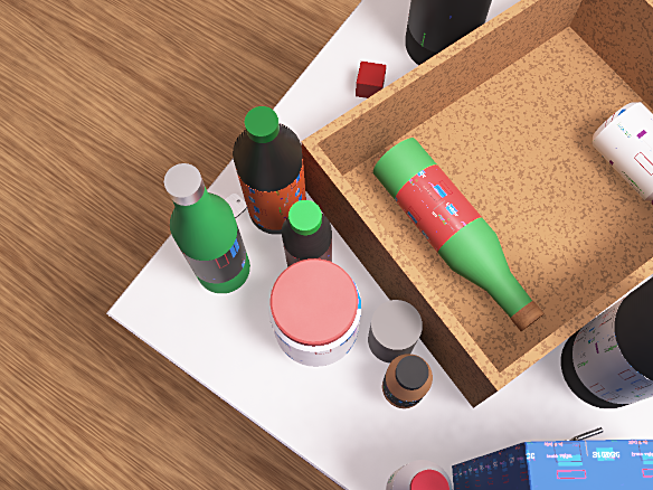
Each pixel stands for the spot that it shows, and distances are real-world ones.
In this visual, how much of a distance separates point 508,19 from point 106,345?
1082mm

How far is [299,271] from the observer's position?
69.4 centimetres

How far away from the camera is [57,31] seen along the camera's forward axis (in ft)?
5.820

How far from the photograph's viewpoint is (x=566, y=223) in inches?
32.19

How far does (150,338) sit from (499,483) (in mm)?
408

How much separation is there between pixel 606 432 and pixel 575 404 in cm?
4.0

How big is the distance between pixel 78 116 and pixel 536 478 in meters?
1.498

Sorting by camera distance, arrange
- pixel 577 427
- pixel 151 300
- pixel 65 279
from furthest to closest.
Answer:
pixel 65 279
pixel 151 300
pixel 577 427

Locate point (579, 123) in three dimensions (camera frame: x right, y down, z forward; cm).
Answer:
(29.5, -14.2, 85.9)

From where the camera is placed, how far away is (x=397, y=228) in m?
0.817

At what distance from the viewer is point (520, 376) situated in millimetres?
765

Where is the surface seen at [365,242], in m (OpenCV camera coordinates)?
(0.039, -0.003, 0.738)

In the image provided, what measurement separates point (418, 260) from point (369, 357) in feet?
0.395

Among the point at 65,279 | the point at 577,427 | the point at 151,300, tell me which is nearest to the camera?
the point at 577,427

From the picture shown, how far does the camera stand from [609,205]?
2.704 feet

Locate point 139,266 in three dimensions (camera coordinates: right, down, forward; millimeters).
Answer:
(-403, 47, 1572)

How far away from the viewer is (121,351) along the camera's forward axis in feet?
4.957

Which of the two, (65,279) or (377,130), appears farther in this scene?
(65,279)

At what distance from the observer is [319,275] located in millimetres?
693

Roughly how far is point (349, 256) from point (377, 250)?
0.323 feet

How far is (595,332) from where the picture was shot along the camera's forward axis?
67.1 centimetres
